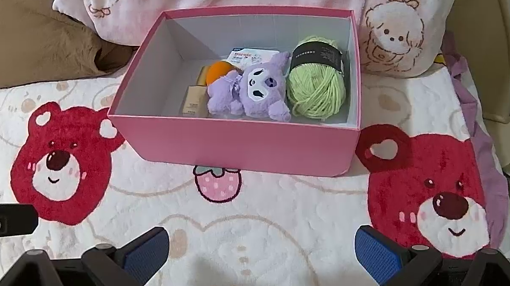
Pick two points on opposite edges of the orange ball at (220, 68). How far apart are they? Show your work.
True size ≈ 3.8 cm
Opposite edges: (206, 77), (230, 63)
Size in the image = sqrt((230 - 206)^2 + (77 - 63)^2) = 28 px
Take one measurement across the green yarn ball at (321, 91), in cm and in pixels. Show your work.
True size ≈ 7.3 cm
Opposite edges: (287, 91), (345, 91)
Size in the image = 345 - 287 = 58 px
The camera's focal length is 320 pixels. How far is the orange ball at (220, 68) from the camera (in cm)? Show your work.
Distance = focal length * true size / size in the image = 320 * 3.8 / 28 = 43.4 cm
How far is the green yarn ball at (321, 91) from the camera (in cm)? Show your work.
Distance = focal length * true size / size in the image = 320 * 7.3 / 58 = 40.3 cm
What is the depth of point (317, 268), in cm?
32.4
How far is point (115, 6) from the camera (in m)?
0.430
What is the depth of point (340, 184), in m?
0.372
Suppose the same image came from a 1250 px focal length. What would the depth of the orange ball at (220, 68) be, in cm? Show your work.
Distance = focal length * true size / size in the image = 1250 * 3.8 / 28 = 169.6 cm
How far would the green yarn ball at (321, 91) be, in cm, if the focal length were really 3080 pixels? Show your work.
Distance = focal length * true size / size in the image = 3080 * 7.3 / 58 = 387.7 cm
